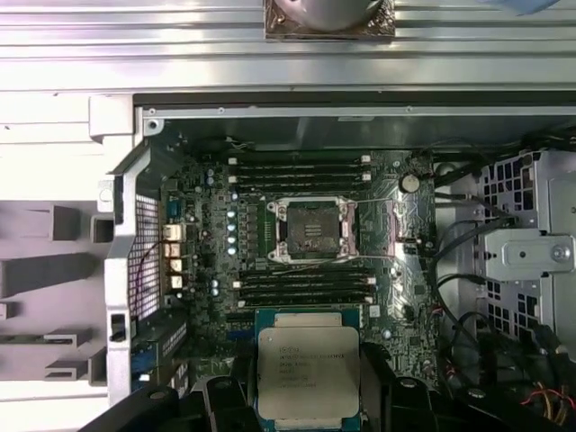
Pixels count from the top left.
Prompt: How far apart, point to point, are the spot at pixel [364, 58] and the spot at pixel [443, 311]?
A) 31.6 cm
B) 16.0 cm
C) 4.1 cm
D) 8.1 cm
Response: A)

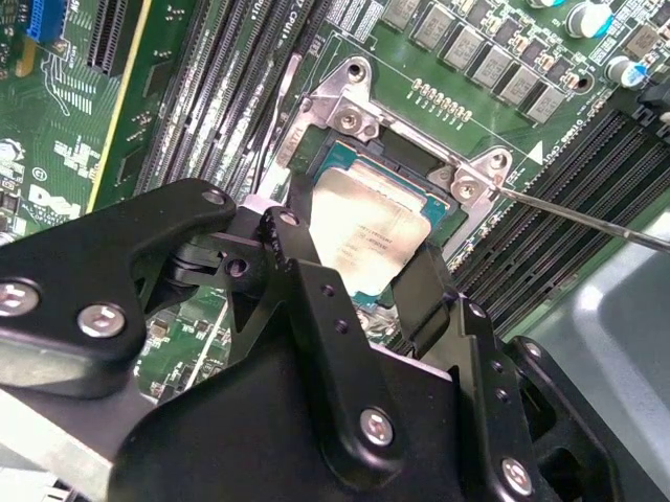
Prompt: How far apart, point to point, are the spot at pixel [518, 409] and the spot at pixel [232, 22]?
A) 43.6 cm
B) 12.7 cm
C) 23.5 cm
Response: B)

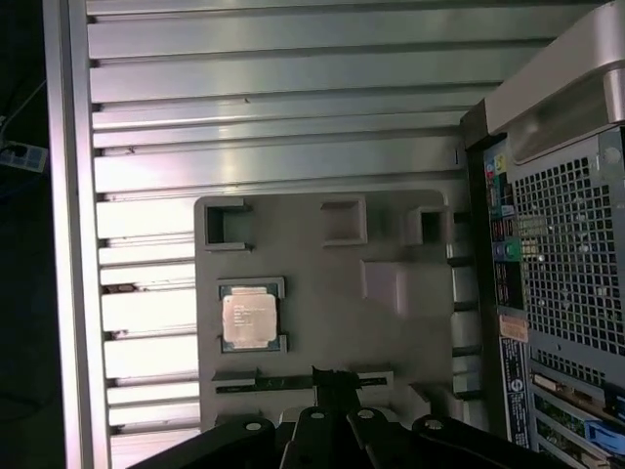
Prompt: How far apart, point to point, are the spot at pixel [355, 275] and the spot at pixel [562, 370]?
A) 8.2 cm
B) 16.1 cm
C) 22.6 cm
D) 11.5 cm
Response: B)

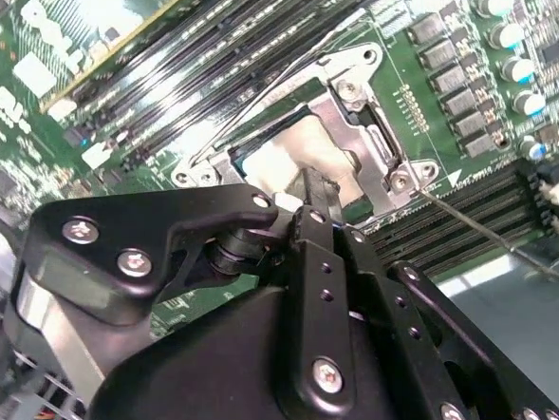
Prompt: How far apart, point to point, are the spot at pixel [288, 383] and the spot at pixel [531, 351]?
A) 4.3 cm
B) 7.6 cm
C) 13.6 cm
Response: C)

